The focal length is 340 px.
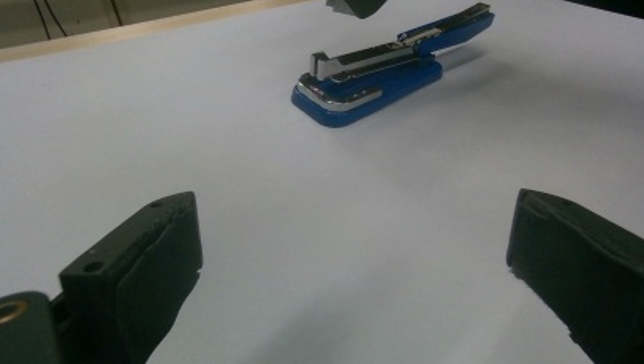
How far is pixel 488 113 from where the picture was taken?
26.9 cm

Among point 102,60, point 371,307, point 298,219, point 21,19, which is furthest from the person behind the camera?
point 21,19

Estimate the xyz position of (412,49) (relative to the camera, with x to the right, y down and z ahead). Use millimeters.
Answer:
(73, -108, 281)

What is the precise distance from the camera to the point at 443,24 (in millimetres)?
307

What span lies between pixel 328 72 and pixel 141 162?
135 millimetres

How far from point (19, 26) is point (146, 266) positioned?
1429 mm

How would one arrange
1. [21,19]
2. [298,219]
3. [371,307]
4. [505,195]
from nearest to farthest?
[371,307], [298,219], [505,195], [21,19]

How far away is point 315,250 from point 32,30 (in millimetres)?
1388

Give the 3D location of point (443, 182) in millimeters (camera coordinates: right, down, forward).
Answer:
(74, 0, 210)

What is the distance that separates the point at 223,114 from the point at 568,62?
33.7 centimetres

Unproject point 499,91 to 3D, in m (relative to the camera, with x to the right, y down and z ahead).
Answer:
(0.152, -0.078, 0.294)

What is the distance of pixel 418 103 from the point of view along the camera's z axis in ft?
0.894

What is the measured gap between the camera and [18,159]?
20.8cm

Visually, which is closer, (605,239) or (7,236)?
(605,239)

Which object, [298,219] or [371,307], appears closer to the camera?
[371,307]

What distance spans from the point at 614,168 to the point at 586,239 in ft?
0.702

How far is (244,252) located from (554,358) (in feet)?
0.463

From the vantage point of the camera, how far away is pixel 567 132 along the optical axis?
0.840 feet

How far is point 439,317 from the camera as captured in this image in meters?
0.149

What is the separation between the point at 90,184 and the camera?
196 millimetres

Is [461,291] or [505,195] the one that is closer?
[461,291]

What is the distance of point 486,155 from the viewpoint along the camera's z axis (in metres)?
0.231

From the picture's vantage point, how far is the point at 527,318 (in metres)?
0.150
